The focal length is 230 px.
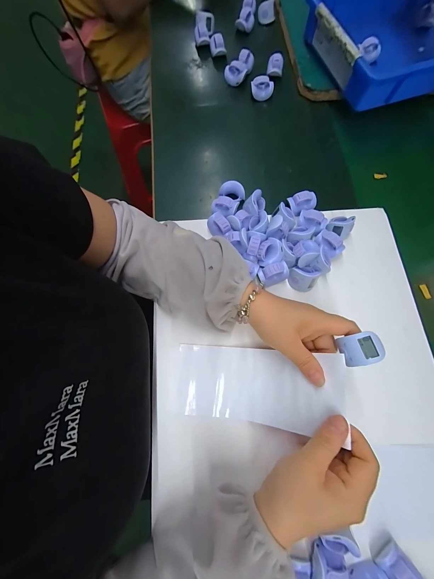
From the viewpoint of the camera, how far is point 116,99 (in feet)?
2.335

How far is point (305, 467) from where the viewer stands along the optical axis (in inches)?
7.93

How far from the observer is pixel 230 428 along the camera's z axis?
0.289 meters

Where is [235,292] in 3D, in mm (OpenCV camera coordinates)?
(21, 3, 260)

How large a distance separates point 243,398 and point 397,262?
30.7 cm

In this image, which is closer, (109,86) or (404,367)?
(404,367)

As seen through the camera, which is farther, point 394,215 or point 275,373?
point 394,215

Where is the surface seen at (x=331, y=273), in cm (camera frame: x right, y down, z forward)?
(19.3, -2.8, 38.0)

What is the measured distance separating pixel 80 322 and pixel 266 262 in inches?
10.34

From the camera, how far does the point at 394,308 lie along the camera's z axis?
0.344m

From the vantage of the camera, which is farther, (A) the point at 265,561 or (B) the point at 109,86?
(B) the point at 109,86

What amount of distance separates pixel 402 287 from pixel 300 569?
0.364 meters

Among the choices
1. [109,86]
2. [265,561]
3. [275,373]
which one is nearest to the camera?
[265,561]

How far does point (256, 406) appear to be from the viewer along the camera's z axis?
0.927 feet

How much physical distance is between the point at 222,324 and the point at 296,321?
86 millimetres

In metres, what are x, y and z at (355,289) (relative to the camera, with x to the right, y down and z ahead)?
(0.225, 0.000, 0.369)

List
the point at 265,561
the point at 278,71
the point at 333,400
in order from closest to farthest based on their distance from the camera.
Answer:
the point at 265,561, the point at 333,400, the point at 278,71

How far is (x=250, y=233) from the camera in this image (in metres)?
0.321

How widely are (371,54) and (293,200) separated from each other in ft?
1.138

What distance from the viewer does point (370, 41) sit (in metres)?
0.401

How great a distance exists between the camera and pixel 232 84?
0.442 metres

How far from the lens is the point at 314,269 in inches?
12.66

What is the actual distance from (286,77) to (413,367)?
0.558m
